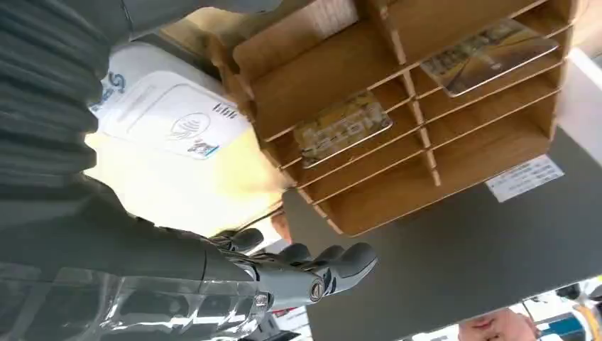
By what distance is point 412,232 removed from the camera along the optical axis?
14.71 inches

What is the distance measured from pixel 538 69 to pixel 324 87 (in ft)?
0.491

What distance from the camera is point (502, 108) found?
0.762 ft

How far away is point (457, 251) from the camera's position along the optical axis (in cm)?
34.0

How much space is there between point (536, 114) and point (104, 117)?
1.104 ft

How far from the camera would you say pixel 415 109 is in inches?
8.30

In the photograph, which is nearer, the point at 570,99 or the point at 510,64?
the point at 510,64

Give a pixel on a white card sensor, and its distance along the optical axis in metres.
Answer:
(170, 117), 0.224 metres

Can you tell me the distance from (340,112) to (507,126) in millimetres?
187

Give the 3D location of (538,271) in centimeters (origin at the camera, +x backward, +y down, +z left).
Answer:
(-29.6, 9.6, -23.1)

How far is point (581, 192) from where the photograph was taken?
30.9cm

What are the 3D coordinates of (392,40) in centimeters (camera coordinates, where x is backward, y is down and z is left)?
(-17.8, -7.7, -5.3)

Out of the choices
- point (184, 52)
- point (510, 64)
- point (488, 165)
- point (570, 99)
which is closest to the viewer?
point (510, 64)

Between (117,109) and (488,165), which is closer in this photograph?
(117,109)

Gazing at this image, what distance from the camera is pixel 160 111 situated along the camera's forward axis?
21.4cm

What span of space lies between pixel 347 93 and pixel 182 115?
122 millimetres

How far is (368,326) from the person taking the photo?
0.350m

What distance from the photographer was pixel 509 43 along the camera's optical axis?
0.167 meters
